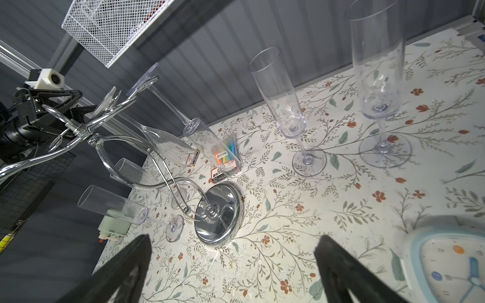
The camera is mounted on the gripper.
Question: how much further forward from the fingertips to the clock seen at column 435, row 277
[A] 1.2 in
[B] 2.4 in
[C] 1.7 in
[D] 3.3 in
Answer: [C] 1.7 in

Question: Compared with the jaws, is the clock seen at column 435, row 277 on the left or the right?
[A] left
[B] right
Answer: [B] right

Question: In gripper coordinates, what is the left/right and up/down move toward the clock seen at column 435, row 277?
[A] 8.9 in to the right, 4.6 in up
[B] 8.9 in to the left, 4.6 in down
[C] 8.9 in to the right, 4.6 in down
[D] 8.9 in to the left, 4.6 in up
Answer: [C] 8.9 in to the right, 4.6 in down

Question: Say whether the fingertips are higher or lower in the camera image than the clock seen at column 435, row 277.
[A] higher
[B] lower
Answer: [A] higher

